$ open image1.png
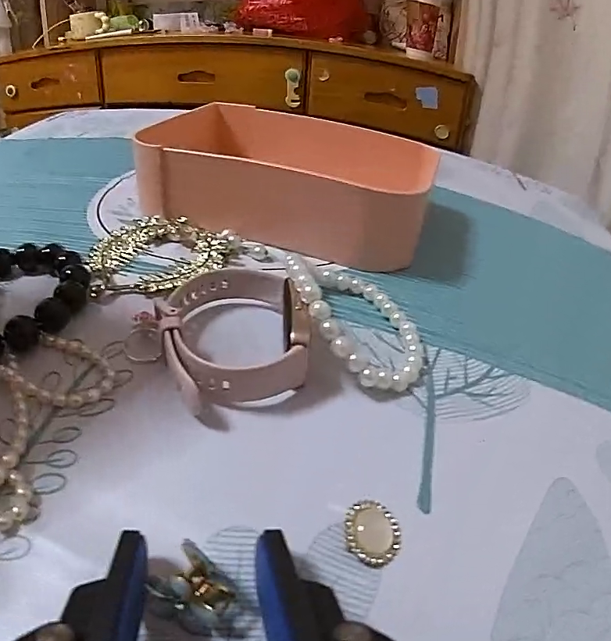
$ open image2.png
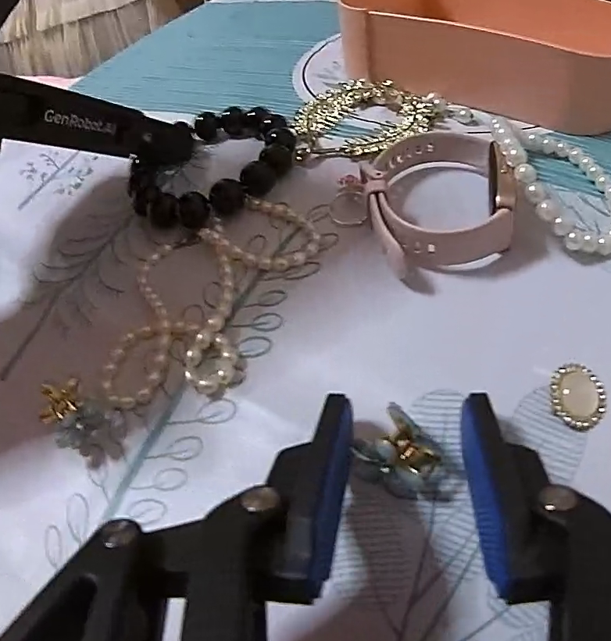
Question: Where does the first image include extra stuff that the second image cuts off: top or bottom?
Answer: Top.

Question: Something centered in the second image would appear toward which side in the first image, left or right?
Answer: Left.

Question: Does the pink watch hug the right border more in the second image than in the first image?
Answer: Yes.

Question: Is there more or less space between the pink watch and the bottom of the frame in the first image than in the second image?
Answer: Less.

